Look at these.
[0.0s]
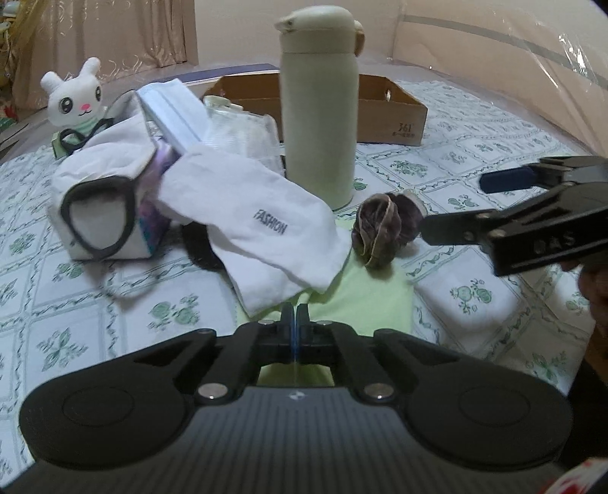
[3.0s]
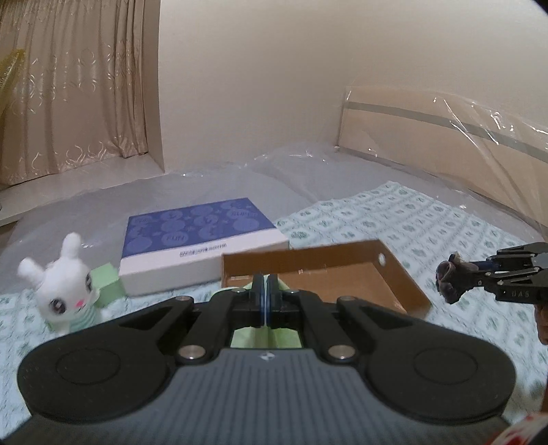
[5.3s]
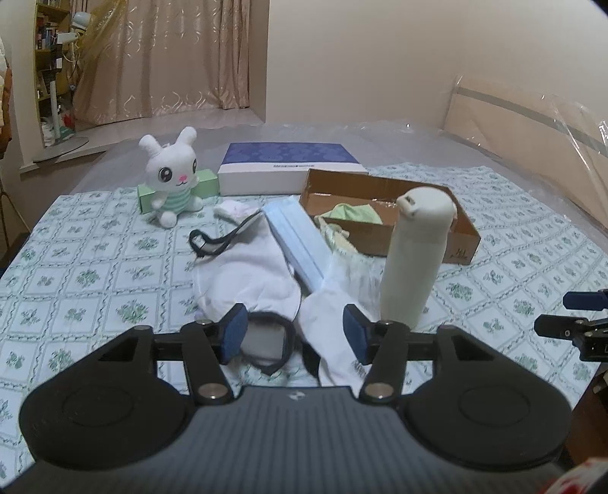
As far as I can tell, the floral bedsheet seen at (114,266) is 40.9 centimetres from the camera.
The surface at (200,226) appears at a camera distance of 53.4 centimetres.
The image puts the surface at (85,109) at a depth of 151.4 centimetres.
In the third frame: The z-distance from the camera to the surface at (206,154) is 82.8 centimetres.
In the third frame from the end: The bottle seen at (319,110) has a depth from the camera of 20.5 centimetres.
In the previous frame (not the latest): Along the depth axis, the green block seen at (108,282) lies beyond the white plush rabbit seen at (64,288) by 14.2 centimetres.
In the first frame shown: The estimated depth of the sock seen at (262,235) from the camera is 19.3 centimetres.
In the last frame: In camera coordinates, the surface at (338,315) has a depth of 30.9 centimetres.
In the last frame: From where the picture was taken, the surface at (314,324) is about 29.8 centimetres away.
